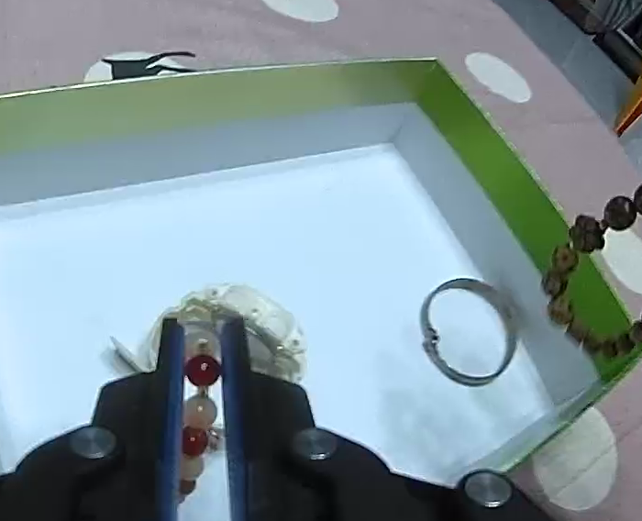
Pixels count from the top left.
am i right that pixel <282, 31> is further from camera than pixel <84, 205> Yes.
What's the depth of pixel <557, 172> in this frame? 43.3 centimetres.
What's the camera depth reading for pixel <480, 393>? 28.7 centimetres.
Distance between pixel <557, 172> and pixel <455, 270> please 17.4 centimetres.
